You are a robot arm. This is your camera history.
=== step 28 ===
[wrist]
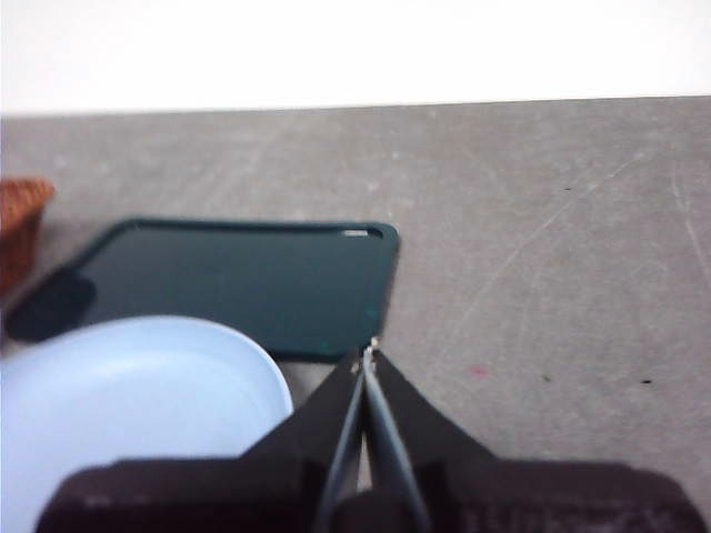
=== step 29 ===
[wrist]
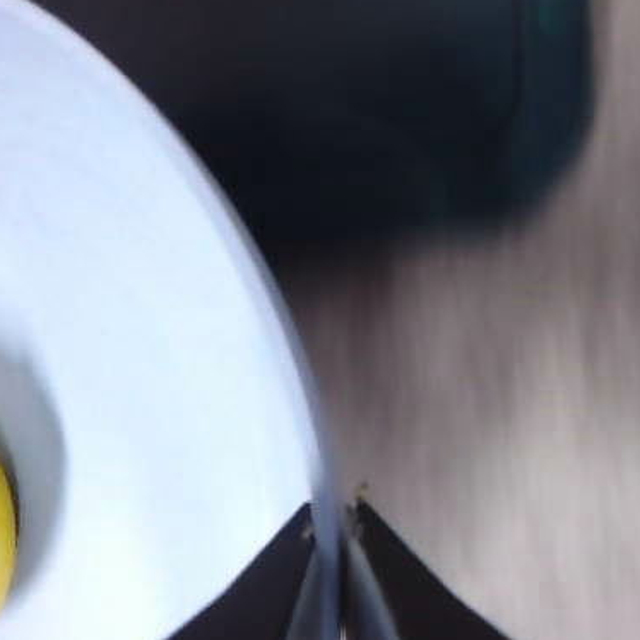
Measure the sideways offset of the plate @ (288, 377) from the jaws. 9 millimeters left to line up with the plate @ (288, 377).
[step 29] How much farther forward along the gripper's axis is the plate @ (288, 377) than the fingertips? Close to 23 millimeters.
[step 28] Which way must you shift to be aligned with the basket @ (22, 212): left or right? My answer: left.
